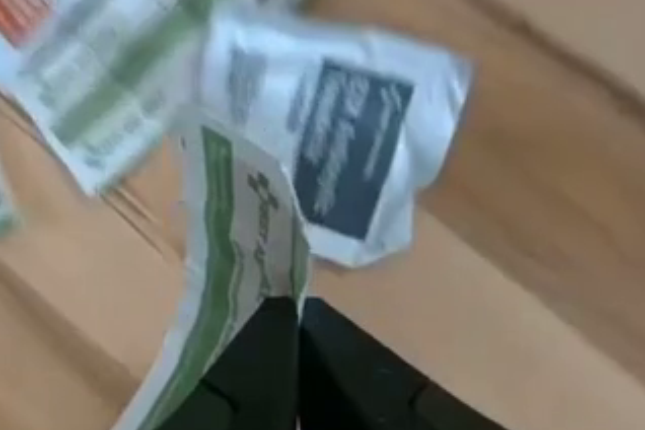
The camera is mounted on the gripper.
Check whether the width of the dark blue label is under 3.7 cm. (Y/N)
Y
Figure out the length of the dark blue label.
about 3.5 cm
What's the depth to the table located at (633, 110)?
about 12.1 cm
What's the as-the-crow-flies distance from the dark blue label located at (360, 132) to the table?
about 5.1 cm
